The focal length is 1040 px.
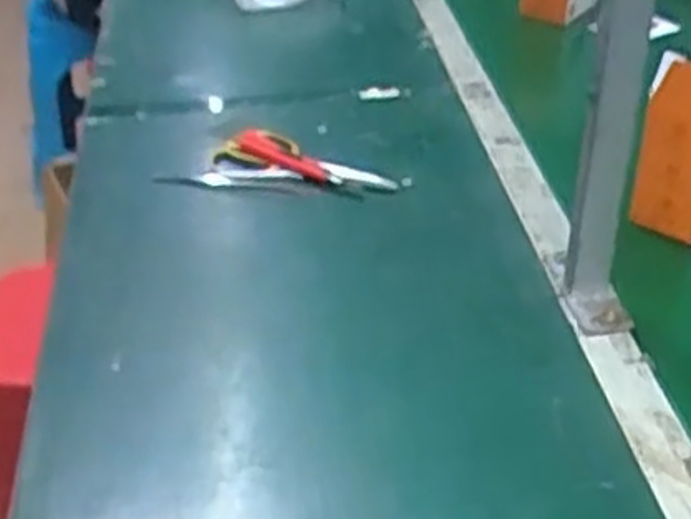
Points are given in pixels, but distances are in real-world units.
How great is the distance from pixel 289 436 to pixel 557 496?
17.4 cm

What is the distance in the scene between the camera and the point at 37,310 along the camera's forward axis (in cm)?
122.8

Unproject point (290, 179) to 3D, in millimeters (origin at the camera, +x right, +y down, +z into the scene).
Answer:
(-48, -68, 923)

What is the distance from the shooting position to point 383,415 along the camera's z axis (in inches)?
26.82

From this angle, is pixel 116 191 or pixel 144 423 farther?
pixel 116 191

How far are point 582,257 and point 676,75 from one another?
5.91 inches

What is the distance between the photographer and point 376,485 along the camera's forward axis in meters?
0.629

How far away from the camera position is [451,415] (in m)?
0.680

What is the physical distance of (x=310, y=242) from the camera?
0.849m

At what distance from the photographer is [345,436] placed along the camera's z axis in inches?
26.29

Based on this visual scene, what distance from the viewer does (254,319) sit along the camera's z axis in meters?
0.762

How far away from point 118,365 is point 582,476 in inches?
12.57

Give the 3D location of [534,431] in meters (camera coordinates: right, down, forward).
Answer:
(0.122, 0.111, 0.665)

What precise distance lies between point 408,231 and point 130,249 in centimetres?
22.9

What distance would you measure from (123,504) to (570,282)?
37.4cm

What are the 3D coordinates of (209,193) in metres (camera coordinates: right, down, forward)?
(-0.119, -0.056, 0.921)

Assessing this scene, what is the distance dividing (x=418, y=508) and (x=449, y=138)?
44.4 centimetres

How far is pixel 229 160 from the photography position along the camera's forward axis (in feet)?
3.135

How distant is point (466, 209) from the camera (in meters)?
0.903
